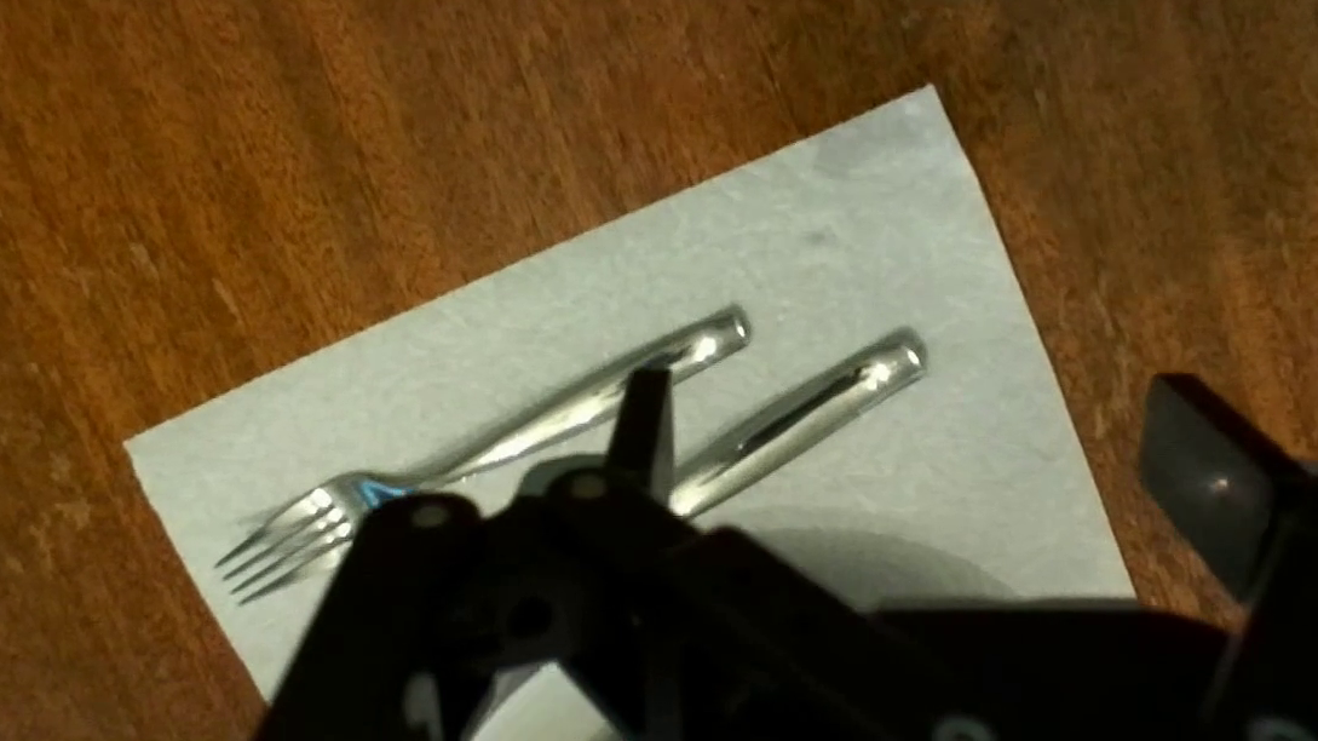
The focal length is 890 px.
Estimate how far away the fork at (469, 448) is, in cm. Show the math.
True size ≈ 19.2 cm
Endpoints: (225, 579), (736, 306)
Apparent size = sqrt((736 - 225)^2 + (579 - 306)^2) = 579 px
Distance = focal length * true size / apparent size = 890 * 19.2 / 579 = 29.5 cm
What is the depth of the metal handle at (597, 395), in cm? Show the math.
True size ≈ 11.6 cm
Endpoints: (420, 484), (747, 321)
Apparent size = sqrt((747 - 420)^2 + (484 - 321)^2) = 365 px
Distance = focal length * true size / apparent size = 890 * 11.6 / 365 = 28.3 cm
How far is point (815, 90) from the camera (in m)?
0.257
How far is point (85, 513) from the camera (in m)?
0.296
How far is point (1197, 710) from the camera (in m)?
0.081
